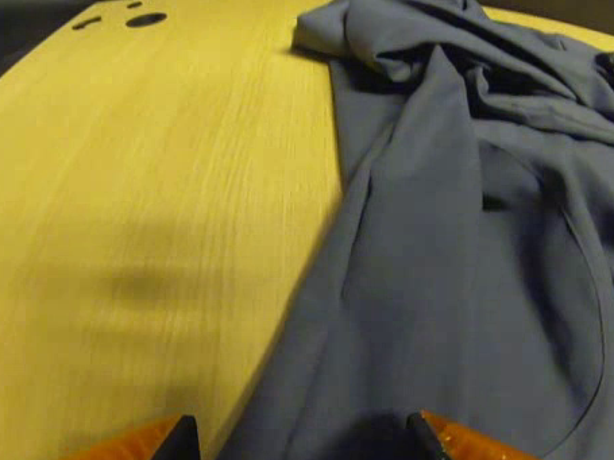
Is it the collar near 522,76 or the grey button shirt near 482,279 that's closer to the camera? grey button shirt
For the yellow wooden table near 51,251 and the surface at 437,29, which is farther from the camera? surface at 437,29
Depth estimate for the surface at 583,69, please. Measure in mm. 315
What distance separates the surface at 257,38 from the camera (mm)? 421
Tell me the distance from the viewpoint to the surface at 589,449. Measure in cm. 13.9
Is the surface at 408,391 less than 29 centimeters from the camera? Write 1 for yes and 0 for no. 1
